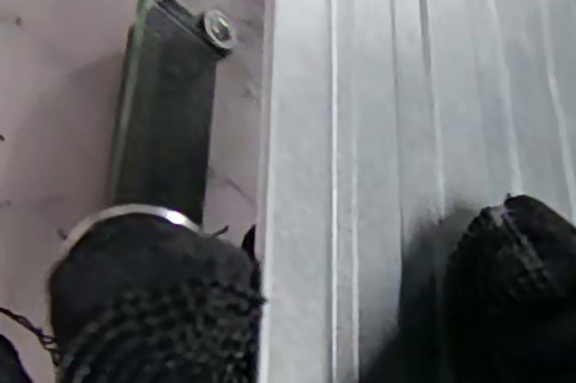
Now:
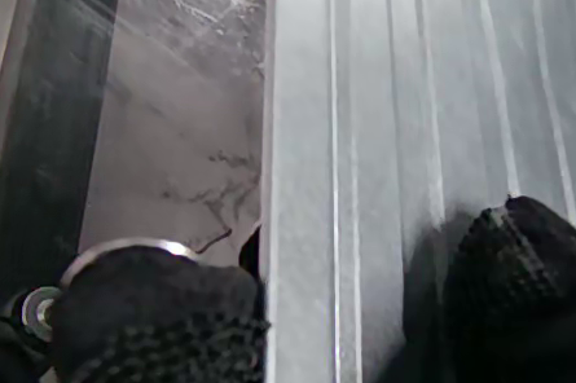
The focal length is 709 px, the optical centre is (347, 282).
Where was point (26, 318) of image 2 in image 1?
out of view
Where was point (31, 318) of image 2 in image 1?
out of view
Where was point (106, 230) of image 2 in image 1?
hidden
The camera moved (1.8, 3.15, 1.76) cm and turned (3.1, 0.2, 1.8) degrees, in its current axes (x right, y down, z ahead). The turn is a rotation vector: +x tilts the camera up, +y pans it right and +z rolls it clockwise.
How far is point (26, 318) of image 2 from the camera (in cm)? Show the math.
Same point in image 1: out of view, so can't triangulate
Depth ≈ 11.9 cm
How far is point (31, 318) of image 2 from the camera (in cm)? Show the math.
Same point in image 1: out of view, so can't triangulate
Depth ≈ 11.9 cm
